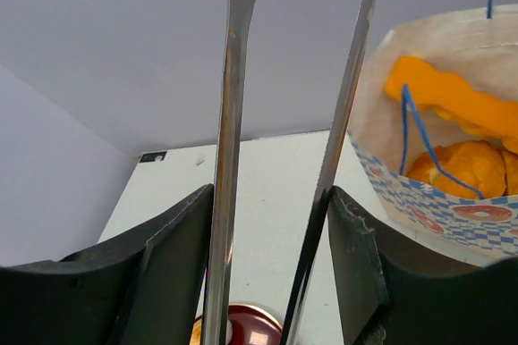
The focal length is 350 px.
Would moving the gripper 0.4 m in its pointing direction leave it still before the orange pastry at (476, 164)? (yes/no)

No.

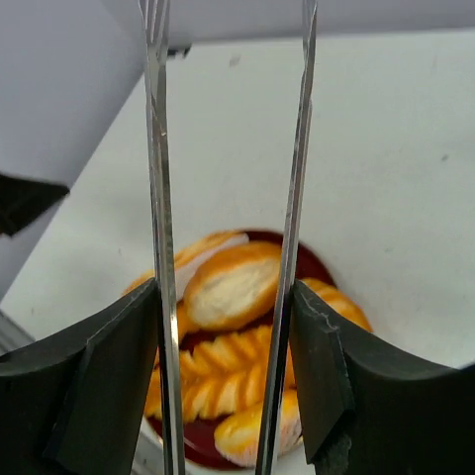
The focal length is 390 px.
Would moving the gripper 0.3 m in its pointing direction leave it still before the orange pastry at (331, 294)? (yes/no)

No.

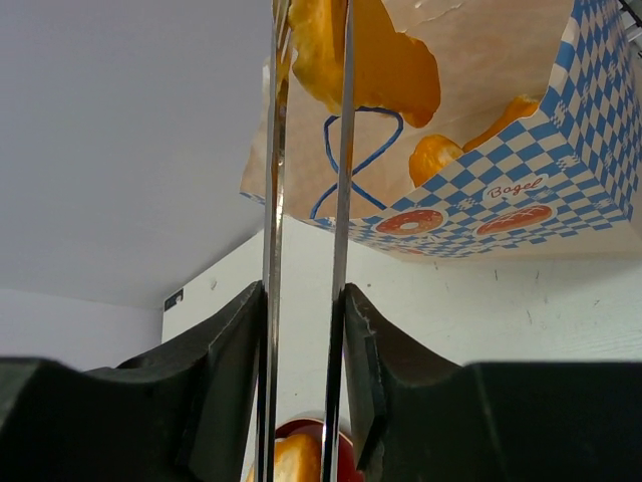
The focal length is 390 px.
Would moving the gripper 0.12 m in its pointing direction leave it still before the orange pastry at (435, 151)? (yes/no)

Yes.

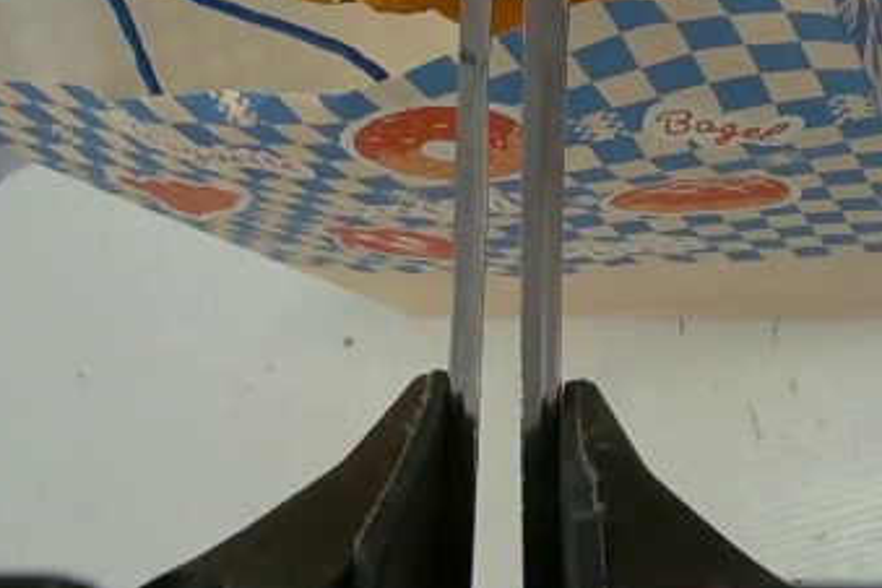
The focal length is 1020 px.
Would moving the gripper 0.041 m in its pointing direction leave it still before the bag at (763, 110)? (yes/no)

Yes.

